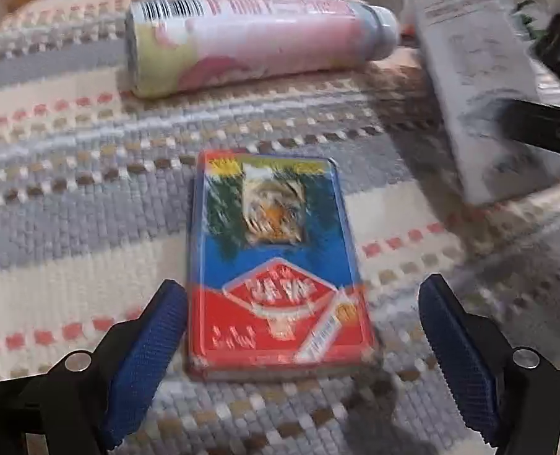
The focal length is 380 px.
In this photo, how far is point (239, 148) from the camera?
0.184 m

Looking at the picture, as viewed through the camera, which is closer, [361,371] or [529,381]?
[529,381]

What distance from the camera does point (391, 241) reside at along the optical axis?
171 mm

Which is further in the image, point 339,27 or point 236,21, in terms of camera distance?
point 339,27

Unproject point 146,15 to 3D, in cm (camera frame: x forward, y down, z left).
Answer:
(15.2, -9.8, 6.5)

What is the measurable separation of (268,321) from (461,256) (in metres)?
0.107

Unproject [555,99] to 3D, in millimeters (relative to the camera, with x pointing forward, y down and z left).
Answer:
(308, -128, -290)

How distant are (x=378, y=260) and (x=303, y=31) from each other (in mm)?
128

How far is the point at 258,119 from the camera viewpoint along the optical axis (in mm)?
197

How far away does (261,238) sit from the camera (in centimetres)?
13.7

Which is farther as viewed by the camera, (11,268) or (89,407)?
(11,268)

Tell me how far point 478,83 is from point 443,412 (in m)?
0.148

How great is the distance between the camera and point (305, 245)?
13.9cm

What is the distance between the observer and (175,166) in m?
0.171

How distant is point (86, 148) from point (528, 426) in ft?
0.646

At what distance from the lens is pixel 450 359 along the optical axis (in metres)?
0.090

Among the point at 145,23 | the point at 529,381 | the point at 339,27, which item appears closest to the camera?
the point at 529,381

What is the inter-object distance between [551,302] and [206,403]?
17.9 cm

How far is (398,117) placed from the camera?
0.730 ft

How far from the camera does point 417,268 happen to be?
0.166 m

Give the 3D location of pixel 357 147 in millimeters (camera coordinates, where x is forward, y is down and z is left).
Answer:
(200, -43, -42)

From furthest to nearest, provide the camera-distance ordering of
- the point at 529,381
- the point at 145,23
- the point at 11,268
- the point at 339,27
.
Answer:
the point at 339,27
the point at 145,23
the point at 11,268
the point at 529,381

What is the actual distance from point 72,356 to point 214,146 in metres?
0.127
